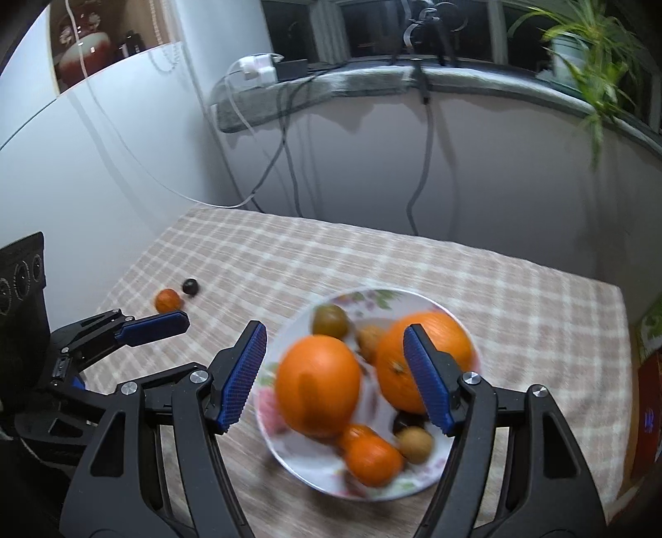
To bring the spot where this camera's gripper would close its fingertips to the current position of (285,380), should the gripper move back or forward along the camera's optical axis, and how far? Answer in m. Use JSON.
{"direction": "forward", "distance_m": 0.026}

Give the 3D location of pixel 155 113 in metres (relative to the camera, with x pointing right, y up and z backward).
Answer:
(-0.369, 0.308, -0.366)

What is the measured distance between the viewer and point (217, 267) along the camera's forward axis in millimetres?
340

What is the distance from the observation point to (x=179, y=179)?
0.479 m

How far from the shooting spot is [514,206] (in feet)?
1.118

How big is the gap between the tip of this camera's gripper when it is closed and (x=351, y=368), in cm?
4.7

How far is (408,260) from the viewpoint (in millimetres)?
287

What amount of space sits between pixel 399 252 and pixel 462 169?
19.3 cm

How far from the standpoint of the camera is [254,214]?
41.5 centimetres

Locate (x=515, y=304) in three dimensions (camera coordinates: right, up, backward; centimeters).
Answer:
(19.2, -4.5, -21.5)

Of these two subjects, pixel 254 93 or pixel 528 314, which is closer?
pixel 528 314

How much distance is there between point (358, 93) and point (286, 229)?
238 mm

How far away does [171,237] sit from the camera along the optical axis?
43.4 cm

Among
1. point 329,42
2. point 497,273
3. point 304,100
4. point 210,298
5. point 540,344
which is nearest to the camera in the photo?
point 540,344

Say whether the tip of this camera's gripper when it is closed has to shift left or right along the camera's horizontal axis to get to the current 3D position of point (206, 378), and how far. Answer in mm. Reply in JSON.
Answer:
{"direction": "left", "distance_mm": 42}

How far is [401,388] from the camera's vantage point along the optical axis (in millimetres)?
143

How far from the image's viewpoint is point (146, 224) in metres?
0.427

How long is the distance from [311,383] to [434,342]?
8.1 cm

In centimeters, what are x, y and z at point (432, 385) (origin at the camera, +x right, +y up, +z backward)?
(3.4, -4.2, -7.5)

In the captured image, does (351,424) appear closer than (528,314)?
Yes

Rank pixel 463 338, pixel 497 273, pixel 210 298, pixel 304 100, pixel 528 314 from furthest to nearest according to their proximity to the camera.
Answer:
1. pixel 304 100
2. pixel 210 298
3. pixel 497 273
4. pixel 528 314
5. pixel 463 338

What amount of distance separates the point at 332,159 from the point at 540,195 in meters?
0.381

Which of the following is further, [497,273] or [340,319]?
[497,273]

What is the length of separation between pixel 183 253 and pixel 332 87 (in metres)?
0.364

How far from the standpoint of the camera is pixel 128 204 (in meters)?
0.378

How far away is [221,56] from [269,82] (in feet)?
0.806

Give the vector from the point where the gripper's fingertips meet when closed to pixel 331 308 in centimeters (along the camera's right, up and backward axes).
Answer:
(-0.2, -0.2, -7.8)
